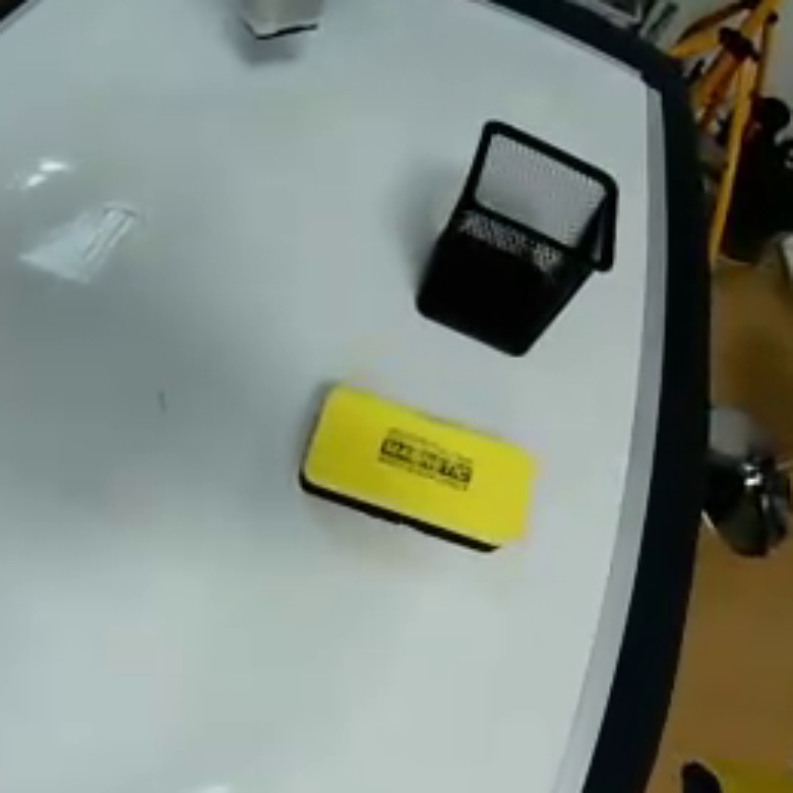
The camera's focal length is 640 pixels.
Q: What depth would a depth sensor at the camera report for the yellow eraser (m)?
A: 0.299 meters
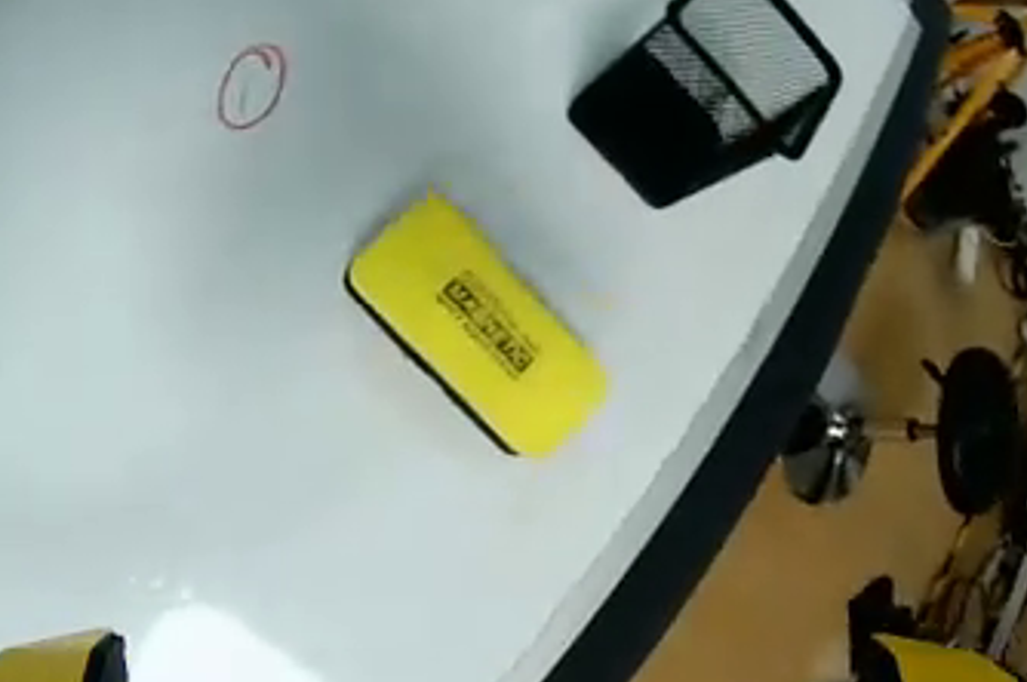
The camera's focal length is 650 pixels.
Q: What depth would a depth sensor at the camera report for the yellow eraser at pixel (x=425, y=278) (m)?
A: 0.245 meters
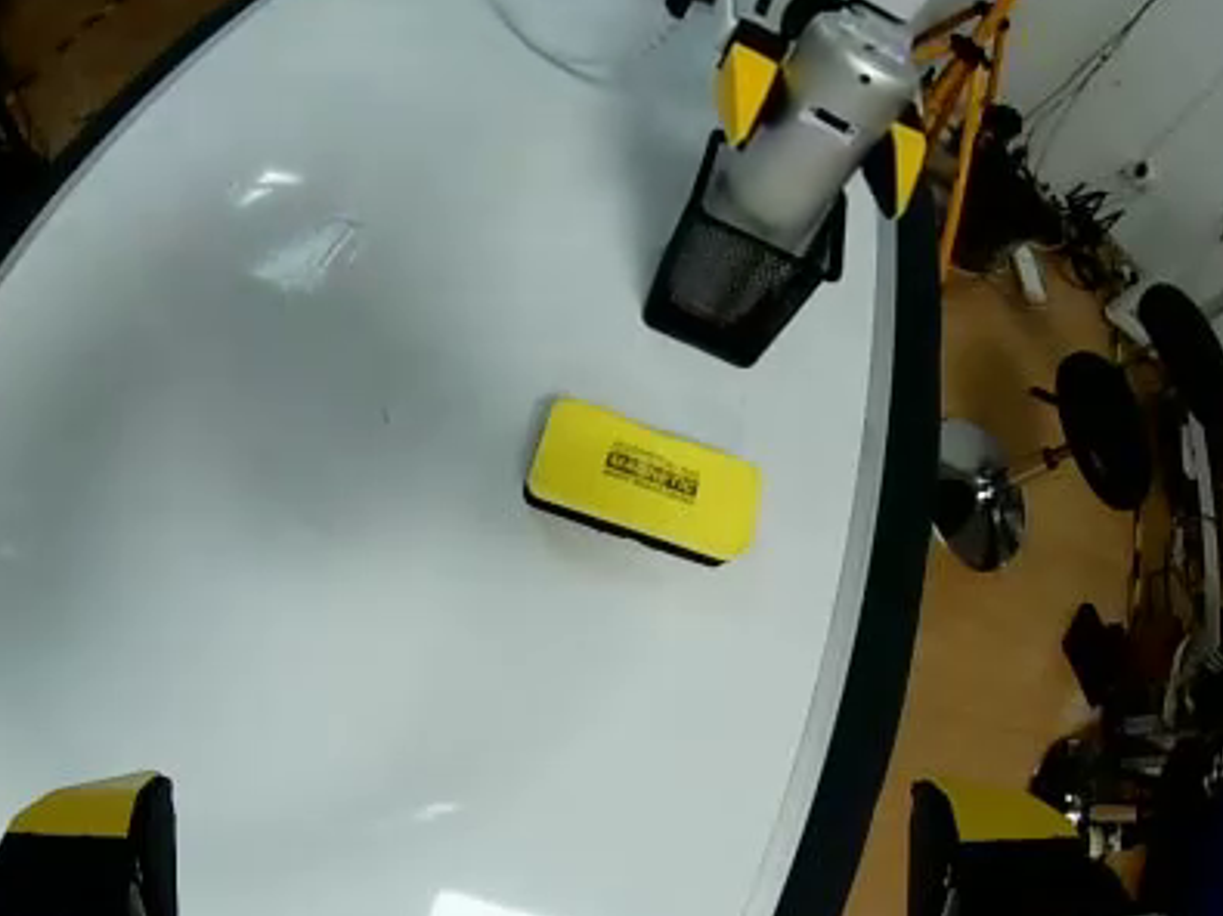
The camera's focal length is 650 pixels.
Q: What depth would a depth sensor at the camera report for the yellow eraser (m)?
A: 0.299 meters
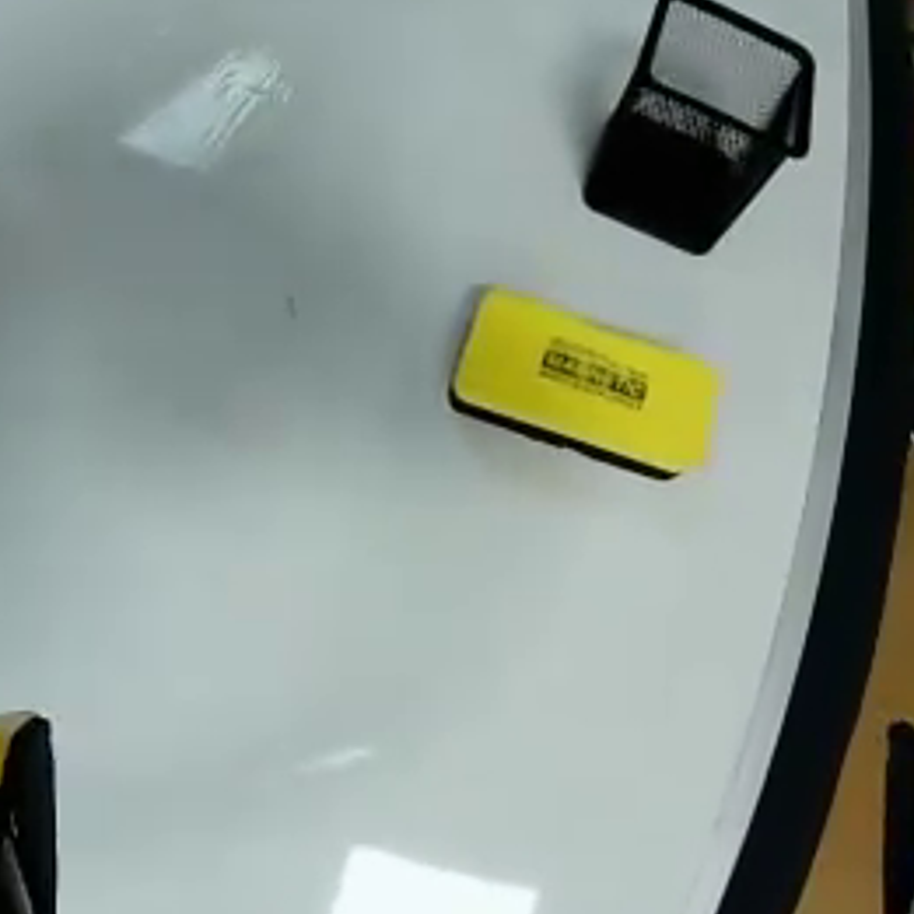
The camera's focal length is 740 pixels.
Q: What depth would a depth sensor at the camera report for the yellow eraser (m)?
A: 0.299 meters
